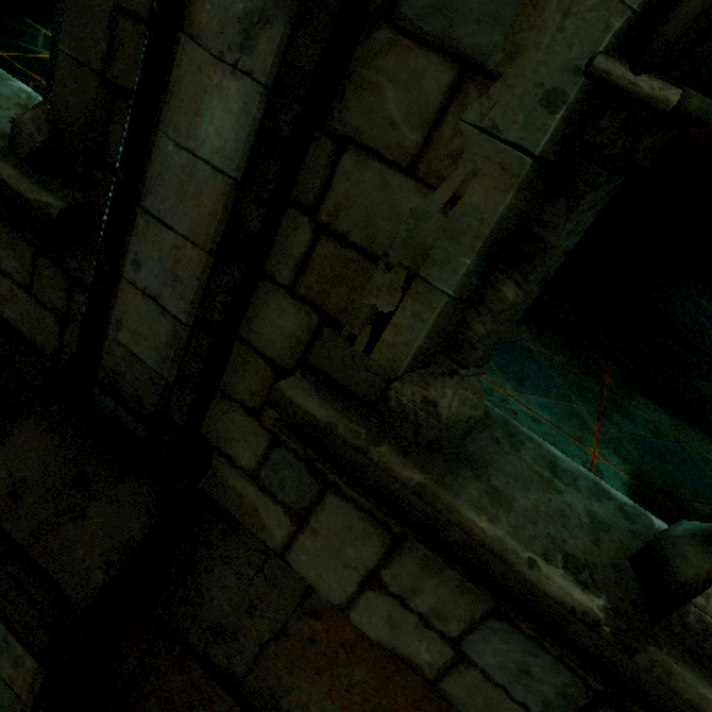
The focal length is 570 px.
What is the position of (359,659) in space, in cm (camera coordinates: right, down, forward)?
(0, 127, 252)

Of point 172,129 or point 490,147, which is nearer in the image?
point 490,147

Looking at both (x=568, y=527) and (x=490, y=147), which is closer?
(x=490, y=147)

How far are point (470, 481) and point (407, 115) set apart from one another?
1149 mm

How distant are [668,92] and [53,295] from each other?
245cm

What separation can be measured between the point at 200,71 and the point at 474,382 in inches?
51.1

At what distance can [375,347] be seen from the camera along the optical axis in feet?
6.16

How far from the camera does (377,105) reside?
1.56 meters

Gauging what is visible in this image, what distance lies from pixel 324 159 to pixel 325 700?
232 centimetres

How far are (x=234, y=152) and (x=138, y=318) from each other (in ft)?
2.65

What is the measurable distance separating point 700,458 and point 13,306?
201 inches

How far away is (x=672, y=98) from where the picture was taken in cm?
127

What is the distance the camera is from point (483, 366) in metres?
1.90

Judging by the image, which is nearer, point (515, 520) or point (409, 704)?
point (515, 520)

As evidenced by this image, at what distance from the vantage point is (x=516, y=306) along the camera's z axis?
5.66 ft

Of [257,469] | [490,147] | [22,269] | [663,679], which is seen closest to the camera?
[490,147]

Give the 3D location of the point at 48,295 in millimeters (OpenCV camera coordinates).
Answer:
(-1447, -284, 2519)

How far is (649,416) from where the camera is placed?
16.8ft

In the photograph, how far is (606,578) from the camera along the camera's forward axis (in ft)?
6.06

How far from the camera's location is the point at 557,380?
491cm

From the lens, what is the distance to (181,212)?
1.82m

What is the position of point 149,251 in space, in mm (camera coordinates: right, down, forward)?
(-746, -378, 1948)

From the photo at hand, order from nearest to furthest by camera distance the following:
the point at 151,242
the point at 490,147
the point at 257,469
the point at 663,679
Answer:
1. the point at 490,147
2. the point at 663,679
3. the point at 151,242
4. the point at 257,469
